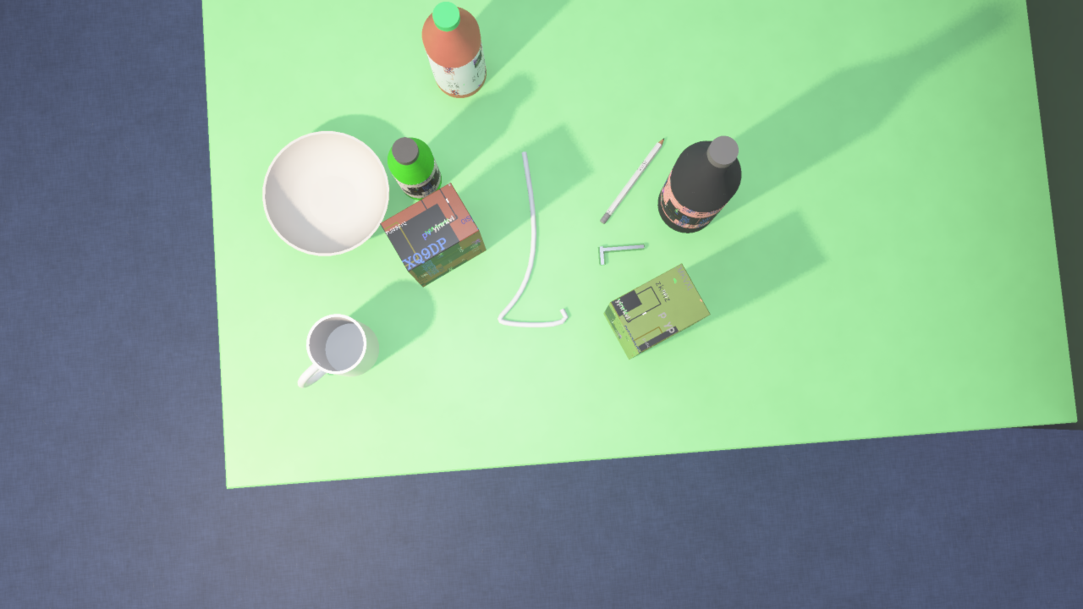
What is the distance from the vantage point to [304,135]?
1411mm

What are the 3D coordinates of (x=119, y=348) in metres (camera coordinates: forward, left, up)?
(2.332, 0.874, -0.092)

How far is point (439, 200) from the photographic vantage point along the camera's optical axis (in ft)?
4.230

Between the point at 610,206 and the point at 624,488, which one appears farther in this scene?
the point at 624,488

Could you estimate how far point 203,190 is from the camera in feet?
7.754

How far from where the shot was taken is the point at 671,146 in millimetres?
1458

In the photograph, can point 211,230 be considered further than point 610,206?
Yes

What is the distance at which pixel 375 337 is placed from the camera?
4.658ft

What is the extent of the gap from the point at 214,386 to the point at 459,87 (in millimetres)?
1161

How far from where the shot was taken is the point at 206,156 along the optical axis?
2.370 meters

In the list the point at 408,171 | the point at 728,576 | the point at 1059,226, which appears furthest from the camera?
the point at 728,576

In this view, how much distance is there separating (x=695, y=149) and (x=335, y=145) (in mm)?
471

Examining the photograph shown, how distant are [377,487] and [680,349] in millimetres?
1059

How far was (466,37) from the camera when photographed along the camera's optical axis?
1295mm

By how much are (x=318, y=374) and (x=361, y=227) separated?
0.195 m

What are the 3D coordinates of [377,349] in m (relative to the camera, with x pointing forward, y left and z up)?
(1.422, 0.207, -0.057)

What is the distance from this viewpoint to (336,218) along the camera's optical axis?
1.446m

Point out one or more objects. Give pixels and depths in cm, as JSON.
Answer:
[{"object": "hex key", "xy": [617, 249], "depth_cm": 143.8}, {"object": "bowl", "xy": [326, 193], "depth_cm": 144.9}]
